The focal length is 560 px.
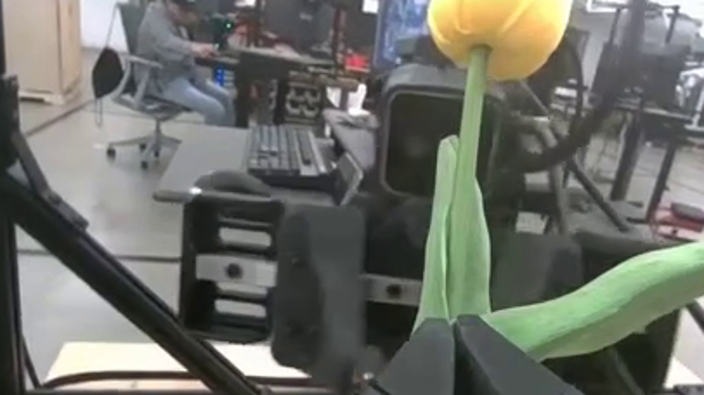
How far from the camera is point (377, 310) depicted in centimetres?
20.1

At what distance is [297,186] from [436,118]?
80.0 centimetres

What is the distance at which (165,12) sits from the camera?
3773 millimetres

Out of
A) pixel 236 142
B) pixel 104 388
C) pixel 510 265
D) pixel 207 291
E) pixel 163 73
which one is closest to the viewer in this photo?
pixel 510 265

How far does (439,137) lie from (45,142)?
4680 mm

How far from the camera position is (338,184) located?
100.0 centimetres

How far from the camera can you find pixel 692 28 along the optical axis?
4356 millimetres

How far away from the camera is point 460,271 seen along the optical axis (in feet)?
0.40

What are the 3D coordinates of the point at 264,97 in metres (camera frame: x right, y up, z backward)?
(-0.520, 0.596, -3.512)

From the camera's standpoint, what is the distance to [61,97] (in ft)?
16.08

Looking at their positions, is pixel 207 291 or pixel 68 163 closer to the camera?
pixel 207 291

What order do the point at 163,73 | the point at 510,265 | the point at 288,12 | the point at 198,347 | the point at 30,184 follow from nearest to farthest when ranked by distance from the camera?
the point at 510,265 < the point at 30,184 < the point at 198,347 < the point at 288,12 < the point at 163,73

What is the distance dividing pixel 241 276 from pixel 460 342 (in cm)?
13.7

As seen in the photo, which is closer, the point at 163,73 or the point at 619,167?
the point at 163,73

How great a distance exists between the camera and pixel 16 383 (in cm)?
41.9

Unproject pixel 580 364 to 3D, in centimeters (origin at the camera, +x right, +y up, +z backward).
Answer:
(8.6, -6.3, -20.2)

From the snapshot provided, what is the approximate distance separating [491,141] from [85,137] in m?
4.81

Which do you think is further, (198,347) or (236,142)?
(236,142)

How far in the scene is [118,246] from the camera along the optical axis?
2.79 m

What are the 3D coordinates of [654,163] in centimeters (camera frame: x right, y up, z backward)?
(252.5, 28.6, -452.1)

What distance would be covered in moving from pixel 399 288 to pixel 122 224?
3.12m

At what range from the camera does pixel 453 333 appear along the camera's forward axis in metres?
0.09

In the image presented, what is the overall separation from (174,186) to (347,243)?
81.3 centimetres
